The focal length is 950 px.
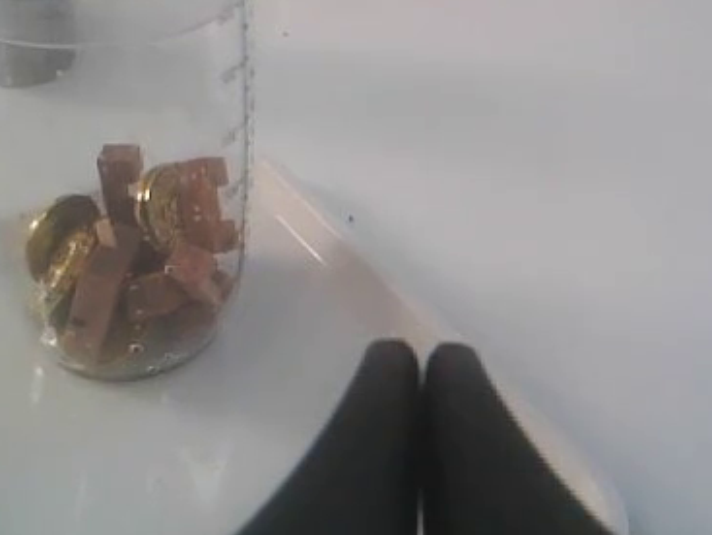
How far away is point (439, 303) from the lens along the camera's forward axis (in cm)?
36.2

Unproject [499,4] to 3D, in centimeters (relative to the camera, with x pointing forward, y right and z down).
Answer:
(57.2, 8.8, -16.1)

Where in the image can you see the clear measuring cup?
[113, 130]

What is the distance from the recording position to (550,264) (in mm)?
384

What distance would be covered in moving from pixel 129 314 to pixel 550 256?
17.1 centimetres

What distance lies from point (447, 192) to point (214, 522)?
18.6 cm

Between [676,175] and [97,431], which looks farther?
[676,175]

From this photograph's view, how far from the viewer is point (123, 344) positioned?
0.313 m

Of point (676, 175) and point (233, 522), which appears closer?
point (233, 522)

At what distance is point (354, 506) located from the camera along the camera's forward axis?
8.2cm

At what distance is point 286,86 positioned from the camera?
48.2cm

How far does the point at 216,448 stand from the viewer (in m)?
0.308

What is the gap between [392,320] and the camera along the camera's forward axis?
351 millimetres

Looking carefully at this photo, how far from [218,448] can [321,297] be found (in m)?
0.077

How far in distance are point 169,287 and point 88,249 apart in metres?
0.029

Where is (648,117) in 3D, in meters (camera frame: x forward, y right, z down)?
(0.479, 0.150, -0.077)

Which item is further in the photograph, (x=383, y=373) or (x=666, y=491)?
(x=666, y=491)

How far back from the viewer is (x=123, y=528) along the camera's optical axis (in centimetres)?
28.6
